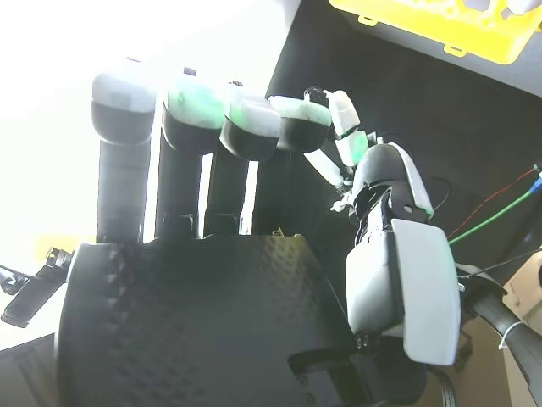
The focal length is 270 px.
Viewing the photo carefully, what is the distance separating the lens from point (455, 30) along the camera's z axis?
34.6 centimetres
